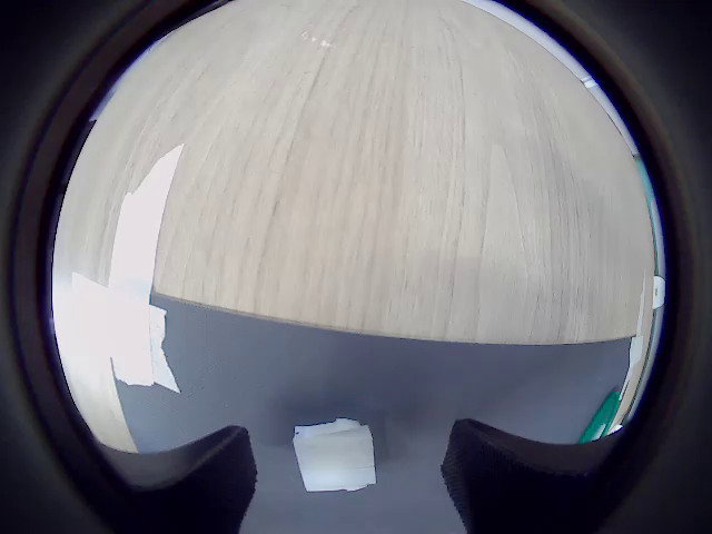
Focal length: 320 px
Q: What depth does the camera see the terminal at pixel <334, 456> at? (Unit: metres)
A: Depth: 0.082m.
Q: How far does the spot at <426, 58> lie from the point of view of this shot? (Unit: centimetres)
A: Depth: 10.5cm.
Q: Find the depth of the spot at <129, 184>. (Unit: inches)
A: That's 3.3in.
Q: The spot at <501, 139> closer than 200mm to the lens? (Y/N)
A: Y.
